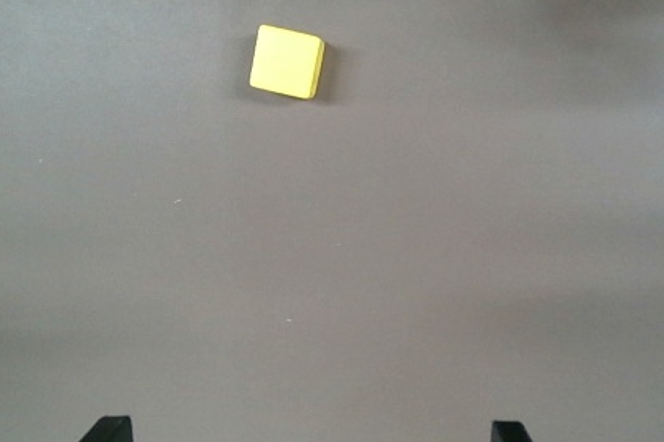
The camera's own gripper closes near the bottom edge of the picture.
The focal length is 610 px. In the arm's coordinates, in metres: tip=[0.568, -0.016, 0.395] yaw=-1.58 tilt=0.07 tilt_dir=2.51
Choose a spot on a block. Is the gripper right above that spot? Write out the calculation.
Block: pixel (287, 60)
Going straight down, the gripper lands at: (358, 205)
Offset right in the image ≈ -0.055 m
Offset up in the image ≈ 0.126 m
Image right, in the arm's axes = (cos(yaw), sin(yaw)) = (cos(-1.58), sin(-1.58)) = (-0.009, -1.000)
Image up, in the arm's axes = (-sin(yaw), cos(yaw)) = (1.000, -0.009)
Move = offset right × image right + offset up × image up = -0.055 × (-0.009, -1.000) + 0.126 × (1.000, -0.009) = (0.126, 0.054) m
Goal = tip + move = (0.568, -0.016) + (0.126, 0.054) = (0.694, 0.038) m
Length of the move = √(0.126² + 0.054²) = 0.137 m
Lined up (within 0.02 m)? 0.137 ≥ 0.02, so no
